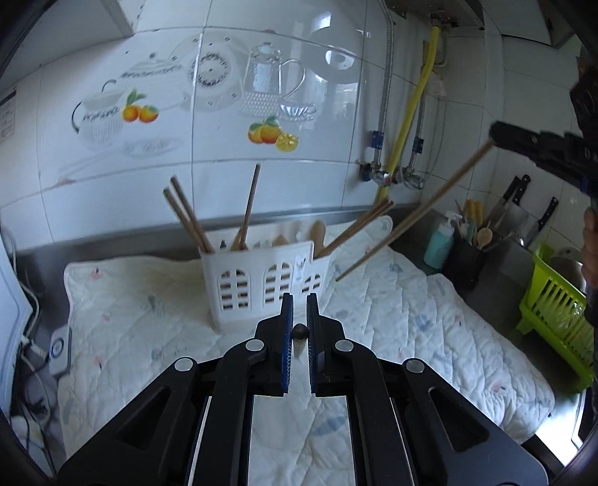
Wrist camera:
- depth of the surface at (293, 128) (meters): 0.40
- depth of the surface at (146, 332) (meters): 0.28
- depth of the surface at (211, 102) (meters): 0.31
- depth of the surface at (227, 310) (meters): 0.30
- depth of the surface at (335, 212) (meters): 0.51
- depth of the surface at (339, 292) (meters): 0.44
